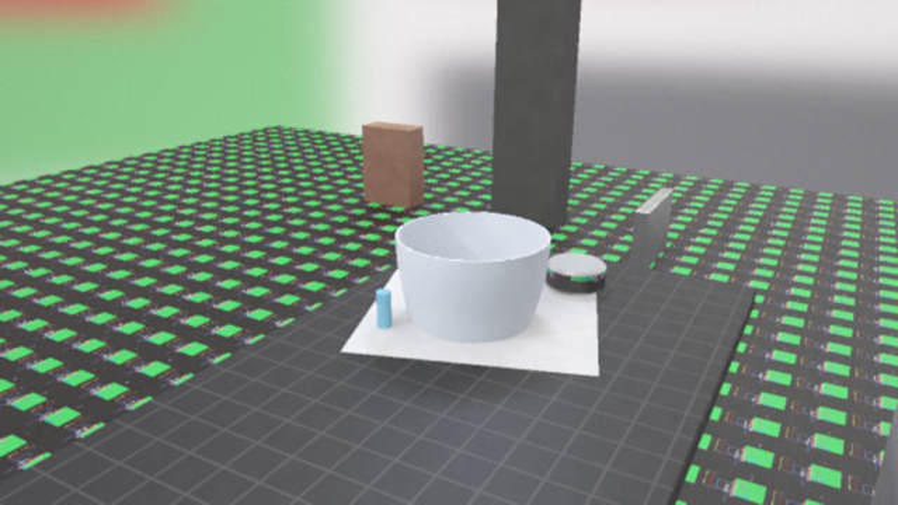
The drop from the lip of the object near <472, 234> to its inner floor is 108 mm.
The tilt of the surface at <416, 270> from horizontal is 87°.
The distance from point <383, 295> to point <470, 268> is 130 mm.
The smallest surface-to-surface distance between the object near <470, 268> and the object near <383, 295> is 15 mm.
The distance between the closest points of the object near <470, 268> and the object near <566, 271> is 55 mm.
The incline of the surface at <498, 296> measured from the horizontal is 83°.
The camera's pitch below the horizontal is 20°.
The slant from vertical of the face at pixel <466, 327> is 15°.
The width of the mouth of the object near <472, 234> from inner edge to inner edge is 188 mm.
